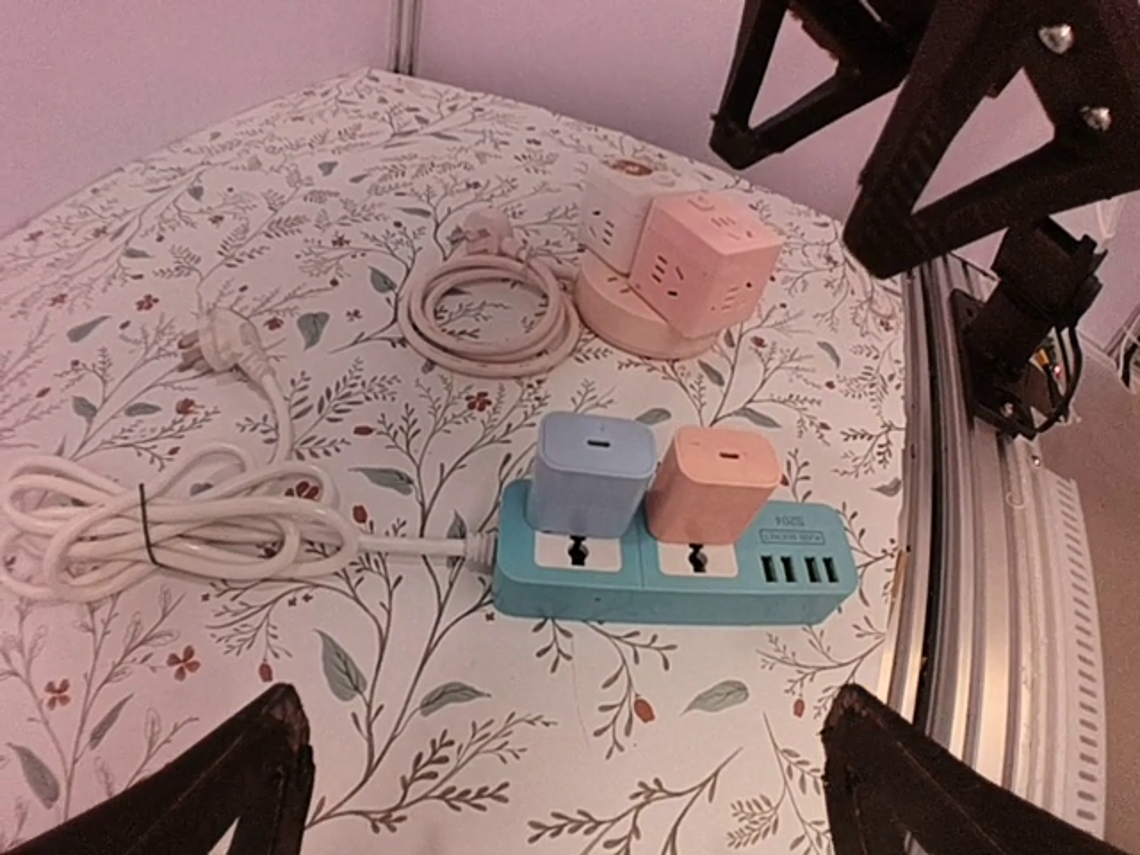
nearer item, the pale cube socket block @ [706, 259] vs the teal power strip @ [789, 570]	The teal power strip
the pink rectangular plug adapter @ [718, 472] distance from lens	21.5cm
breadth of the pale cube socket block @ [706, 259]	7.6cm
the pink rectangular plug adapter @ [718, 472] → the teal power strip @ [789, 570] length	6.7cm
